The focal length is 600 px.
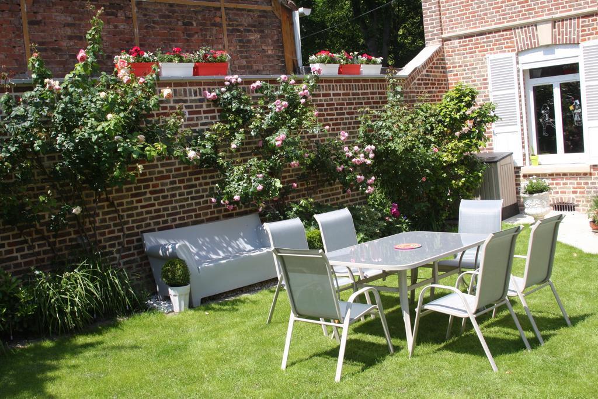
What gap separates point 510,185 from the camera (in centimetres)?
1015

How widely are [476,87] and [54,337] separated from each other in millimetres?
8518

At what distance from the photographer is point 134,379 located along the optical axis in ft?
14.6

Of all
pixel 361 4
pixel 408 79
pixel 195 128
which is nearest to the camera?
pixel 195 128

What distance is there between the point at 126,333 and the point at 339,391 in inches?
96.5

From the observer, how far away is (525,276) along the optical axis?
15.1ft

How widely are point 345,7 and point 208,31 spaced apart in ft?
40.2

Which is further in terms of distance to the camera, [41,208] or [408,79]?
[408,79]

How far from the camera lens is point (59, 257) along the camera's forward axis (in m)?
6.16

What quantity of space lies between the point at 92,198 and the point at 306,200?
2.66 m

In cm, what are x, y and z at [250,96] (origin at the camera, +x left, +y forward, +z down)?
(63, 777, -134)

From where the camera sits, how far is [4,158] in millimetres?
5531

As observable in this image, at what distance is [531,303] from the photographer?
544 centimetres

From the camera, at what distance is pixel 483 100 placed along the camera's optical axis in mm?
10977

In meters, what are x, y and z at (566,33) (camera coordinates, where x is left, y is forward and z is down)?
(-4.39, 9.84, -2.72)

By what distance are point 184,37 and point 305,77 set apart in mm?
2951

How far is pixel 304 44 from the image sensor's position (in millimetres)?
22047

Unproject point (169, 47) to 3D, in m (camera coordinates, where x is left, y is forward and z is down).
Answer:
(2.13, 9.81, -2.49)

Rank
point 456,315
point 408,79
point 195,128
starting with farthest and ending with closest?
1. point 408,79
2. point 195,128
3. point 456,315

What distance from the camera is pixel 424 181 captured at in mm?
8977

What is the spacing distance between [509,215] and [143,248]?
6315 millimetres

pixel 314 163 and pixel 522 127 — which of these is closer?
pixel 314 163

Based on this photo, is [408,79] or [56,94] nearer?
[56,94]
